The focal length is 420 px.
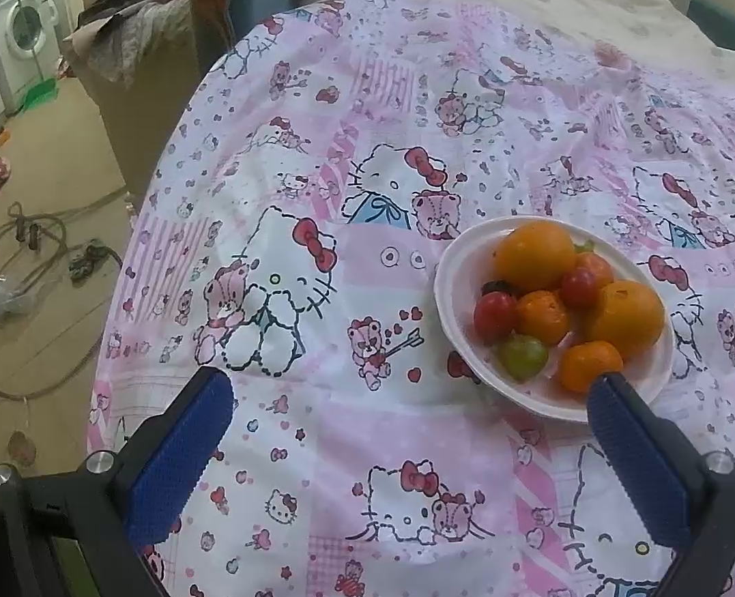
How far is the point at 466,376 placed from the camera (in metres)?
0.266

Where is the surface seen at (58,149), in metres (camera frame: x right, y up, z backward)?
(-1.298, 0.556, -1.309)

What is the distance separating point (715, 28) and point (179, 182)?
162.3 centimetres

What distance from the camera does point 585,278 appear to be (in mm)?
268

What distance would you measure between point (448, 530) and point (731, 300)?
331 mm

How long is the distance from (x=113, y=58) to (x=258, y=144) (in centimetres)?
47.7

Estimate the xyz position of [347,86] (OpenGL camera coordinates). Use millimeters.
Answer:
(-29, 255, -463)

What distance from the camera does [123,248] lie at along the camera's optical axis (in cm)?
97.9

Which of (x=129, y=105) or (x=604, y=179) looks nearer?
(x=604, y=179)

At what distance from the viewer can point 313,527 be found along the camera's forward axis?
19.9cm

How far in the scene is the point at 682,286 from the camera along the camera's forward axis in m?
0.308

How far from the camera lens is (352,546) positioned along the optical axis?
0.640ft

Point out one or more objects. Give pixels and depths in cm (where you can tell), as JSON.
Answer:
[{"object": "pink cartoon-print bedsheet", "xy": [380, 142], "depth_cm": 42.4}, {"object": "white plate", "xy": [452, 320], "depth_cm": 27.9}, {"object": "washing machine", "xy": [22, 19]}, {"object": "dark grape", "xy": [495, 287]}]

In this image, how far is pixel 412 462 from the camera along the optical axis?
0.234 metres

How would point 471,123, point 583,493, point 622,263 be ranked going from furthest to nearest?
point 471,123, point 622,263, point 583,493

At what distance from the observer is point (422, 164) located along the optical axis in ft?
1.313

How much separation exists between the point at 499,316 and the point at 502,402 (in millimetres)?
58

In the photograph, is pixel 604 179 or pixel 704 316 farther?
pixel 604 179
